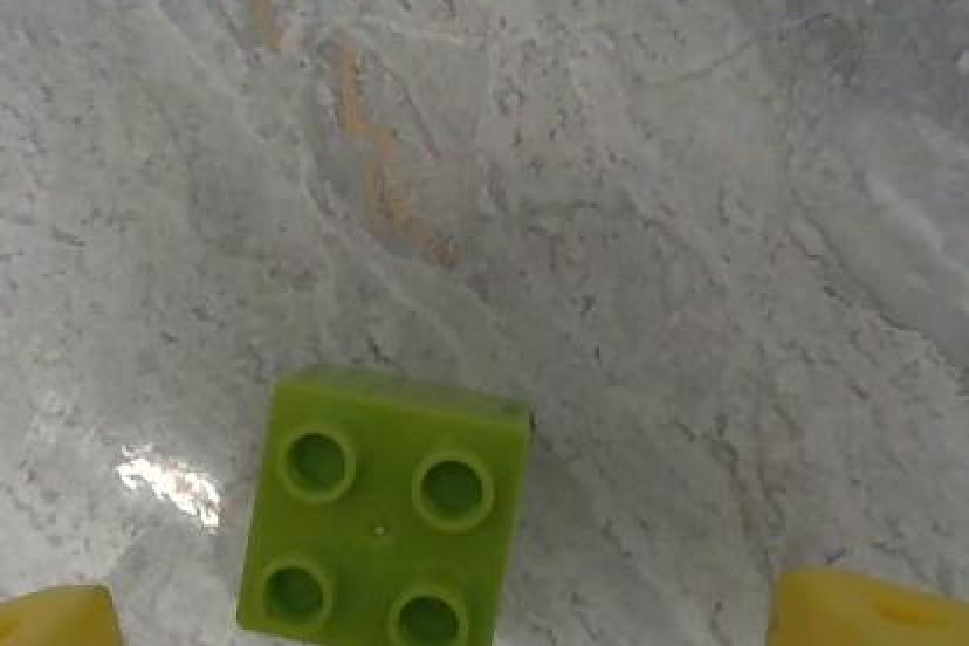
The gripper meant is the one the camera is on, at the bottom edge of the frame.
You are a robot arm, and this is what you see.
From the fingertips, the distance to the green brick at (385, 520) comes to 1.8 centimeters.
